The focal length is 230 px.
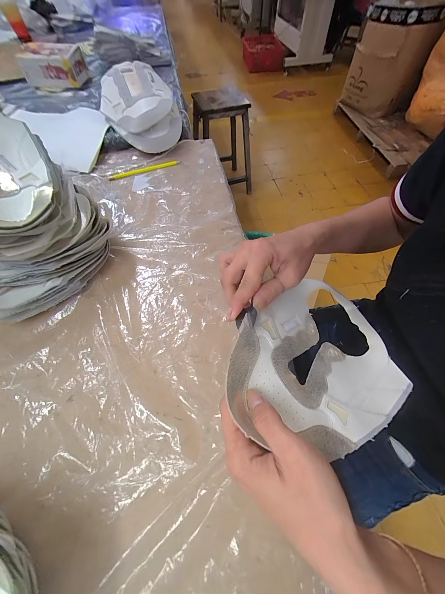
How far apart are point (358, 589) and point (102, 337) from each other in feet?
1.094

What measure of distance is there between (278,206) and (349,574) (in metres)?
1.618

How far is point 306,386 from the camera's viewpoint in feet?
0.735

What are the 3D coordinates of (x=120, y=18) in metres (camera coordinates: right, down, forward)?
(-0.550, -1.506, 1.248)

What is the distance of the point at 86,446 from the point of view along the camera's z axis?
0.267m

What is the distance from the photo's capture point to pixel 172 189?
500mm

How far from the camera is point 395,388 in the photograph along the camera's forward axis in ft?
0.791

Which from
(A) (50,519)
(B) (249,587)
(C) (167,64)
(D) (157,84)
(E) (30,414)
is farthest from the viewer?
(C) (167,64)

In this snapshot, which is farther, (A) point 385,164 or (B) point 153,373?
(A) point 385,164

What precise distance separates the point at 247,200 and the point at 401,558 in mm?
1679

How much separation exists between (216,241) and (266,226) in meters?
1.156

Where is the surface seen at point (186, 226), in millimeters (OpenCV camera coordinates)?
(-67, -131, 430)

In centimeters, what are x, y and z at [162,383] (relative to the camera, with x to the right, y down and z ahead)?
(-7.8, 11.3, 30.0)

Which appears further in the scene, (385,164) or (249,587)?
(385,164)

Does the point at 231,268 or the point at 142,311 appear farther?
the point at 142,311

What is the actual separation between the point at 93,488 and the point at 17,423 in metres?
0.125

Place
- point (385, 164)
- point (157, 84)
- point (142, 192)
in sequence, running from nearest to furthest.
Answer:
point (142, 192) < point (157, 84) < point (385, 164)

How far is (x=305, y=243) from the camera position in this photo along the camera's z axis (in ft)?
0.812

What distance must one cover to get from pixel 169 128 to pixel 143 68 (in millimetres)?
172

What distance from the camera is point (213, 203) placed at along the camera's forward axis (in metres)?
0.464

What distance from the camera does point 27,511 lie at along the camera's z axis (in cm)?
23.6

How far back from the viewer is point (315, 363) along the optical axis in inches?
9.87

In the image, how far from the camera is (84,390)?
29.5 centimetres
